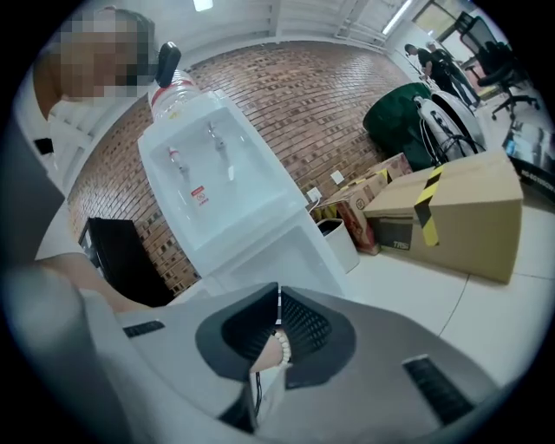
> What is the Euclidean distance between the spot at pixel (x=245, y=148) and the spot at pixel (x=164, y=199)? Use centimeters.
Roughly 21.9 centimeters.
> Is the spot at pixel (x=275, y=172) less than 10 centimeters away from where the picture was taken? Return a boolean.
false
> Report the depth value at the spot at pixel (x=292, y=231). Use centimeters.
Roughly 31.7 centimeters from the viewpoint.
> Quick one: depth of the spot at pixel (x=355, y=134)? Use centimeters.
Somewhere near 95.8 centimeters.
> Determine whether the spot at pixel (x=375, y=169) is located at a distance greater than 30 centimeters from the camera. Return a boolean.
true
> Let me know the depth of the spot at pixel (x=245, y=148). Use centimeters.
I'd say 27.3 centimeters.
